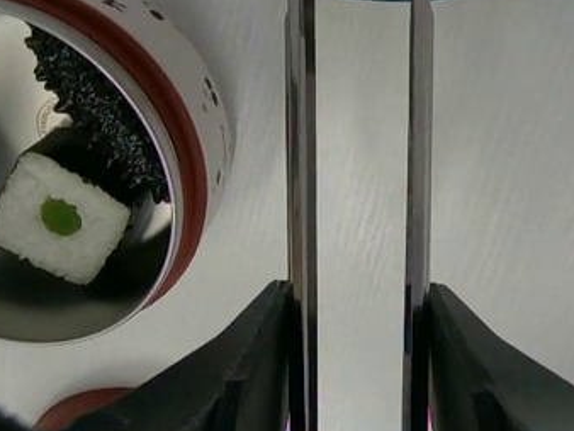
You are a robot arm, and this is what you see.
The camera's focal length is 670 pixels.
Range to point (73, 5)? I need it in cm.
18.5 centimetres
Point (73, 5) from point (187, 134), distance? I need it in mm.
45 millimetres
